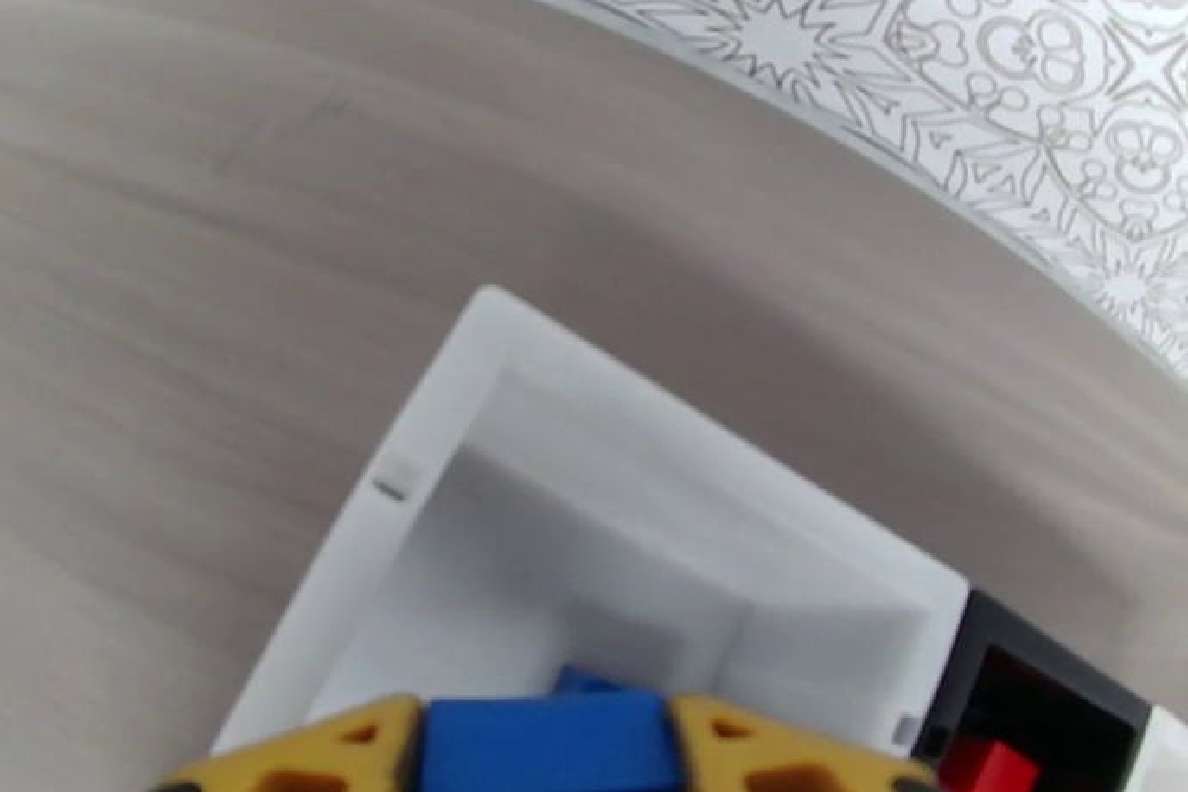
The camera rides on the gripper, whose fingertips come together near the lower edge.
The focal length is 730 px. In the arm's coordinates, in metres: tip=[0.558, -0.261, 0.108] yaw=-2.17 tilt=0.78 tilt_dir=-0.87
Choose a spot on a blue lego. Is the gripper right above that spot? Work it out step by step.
Blue lego: pixel (547, 773)
Where the gripper would land: (548, 729)
Offset right in the image ≈ -0.006 m
Offset up in the image ≈ -0.002 m
Image right, in the arm's axes = (cos(yaw), sin(yaw)) = (cos(-2.17), sin(-2.17)) = (-0.564, -0.826)
Image up, in the arm's axes = (-sin(yaw), cos(yaw)) = (0.826, -0.564)
Move = offset right * image right + offset up * image up = -0.006 * (-0.564, -0.826) + (-0.002) * (0.826, -0.564) = (0.002, 0.006) m
Goal = tip + move = (0.558, -0.261) + (0.002, 0.006) = (0.560, -0.255) m
Length of the move = sqrt(0.002^2 + 0.006^2) = 0.006 m
Lined up (within 0.02 m)? 0.006 < 0.02, so yes
